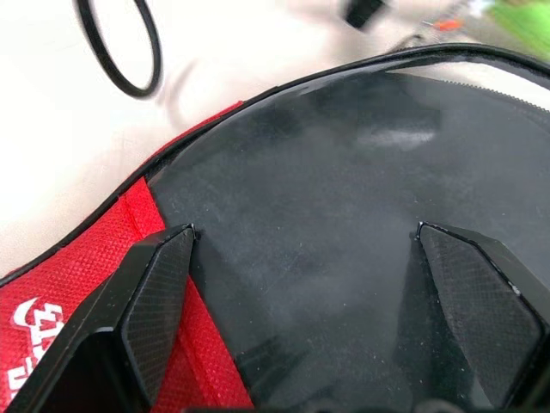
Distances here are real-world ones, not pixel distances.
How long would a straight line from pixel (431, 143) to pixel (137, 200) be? 10.1 centimetres
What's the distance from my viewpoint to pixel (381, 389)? 8.6 centimetres
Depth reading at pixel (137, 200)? 10.8 centimetres
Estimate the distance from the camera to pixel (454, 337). 9.1 centimetres
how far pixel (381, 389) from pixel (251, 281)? 4.4 centimetres
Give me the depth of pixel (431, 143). 11.8 centimetres
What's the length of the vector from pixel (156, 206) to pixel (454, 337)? 9.5 centimetres
